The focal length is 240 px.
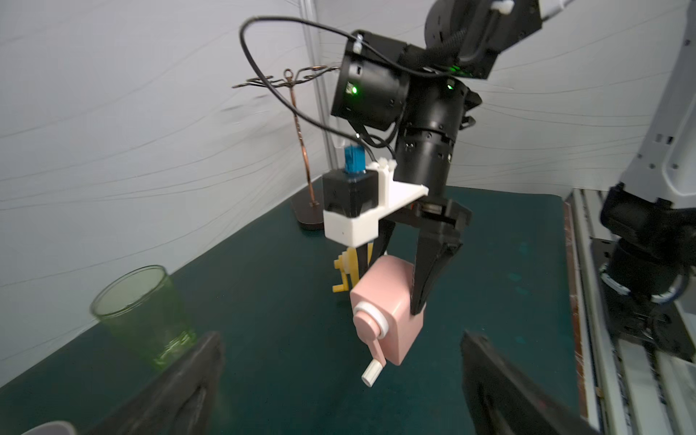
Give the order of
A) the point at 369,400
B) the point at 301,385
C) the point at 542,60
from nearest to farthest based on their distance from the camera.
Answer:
1. the point at 369,400
2. the point at 301,385
3. the point at 542,60

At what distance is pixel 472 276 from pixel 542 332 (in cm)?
11.3

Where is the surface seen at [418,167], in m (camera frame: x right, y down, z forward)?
(0.063, -0.034, 0.209)

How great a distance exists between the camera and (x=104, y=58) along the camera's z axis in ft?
1.41

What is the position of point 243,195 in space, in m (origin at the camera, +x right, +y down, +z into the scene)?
(-0.286, -0.040, 0.692)

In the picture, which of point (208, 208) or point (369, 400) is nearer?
point (369, 400)

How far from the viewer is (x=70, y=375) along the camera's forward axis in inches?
14.97

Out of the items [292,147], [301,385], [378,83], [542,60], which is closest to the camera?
[378,83]

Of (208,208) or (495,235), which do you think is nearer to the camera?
(495,235)

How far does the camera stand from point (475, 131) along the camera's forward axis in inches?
25.67

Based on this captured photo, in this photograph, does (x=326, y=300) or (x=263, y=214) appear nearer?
(x=326, y=300)

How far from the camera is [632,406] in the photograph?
0.25m

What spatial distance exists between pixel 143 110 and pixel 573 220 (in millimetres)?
904

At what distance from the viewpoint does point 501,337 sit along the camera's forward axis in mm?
324

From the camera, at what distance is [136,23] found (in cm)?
45.4

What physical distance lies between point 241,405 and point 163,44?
62.3cm

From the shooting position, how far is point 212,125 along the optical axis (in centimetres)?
59.8

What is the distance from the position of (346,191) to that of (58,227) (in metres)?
0.56

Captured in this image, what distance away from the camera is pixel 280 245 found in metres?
0.58

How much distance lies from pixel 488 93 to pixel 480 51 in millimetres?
515

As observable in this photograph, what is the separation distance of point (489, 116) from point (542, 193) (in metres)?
0.22

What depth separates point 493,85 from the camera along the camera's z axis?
587mm

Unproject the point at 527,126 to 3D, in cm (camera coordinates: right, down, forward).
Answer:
(44.3, -18.9, 58.7)
